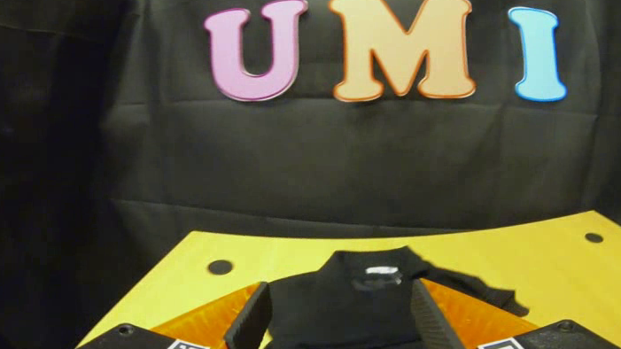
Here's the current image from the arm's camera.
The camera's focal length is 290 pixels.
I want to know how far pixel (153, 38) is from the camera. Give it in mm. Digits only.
678

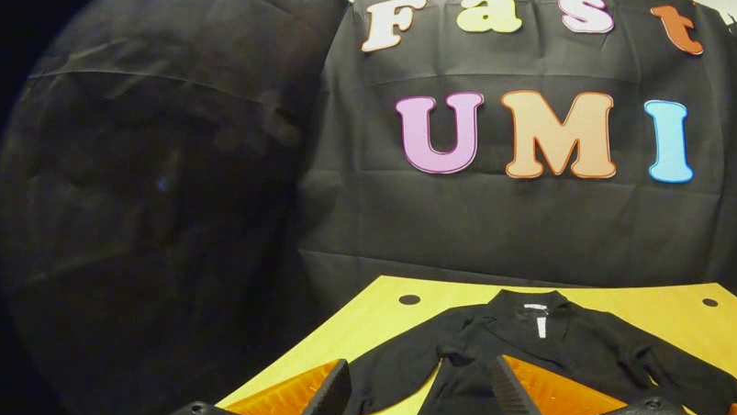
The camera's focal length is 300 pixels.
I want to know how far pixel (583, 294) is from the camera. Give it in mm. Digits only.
544

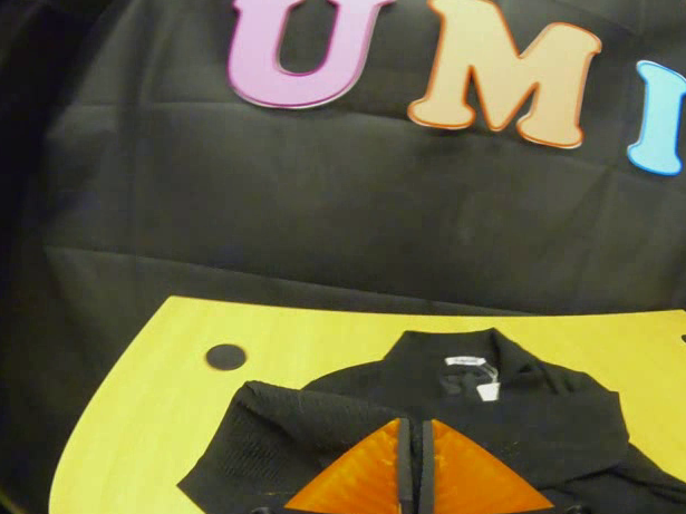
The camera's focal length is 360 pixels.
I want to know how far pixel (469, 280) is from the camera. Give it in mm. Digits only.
640

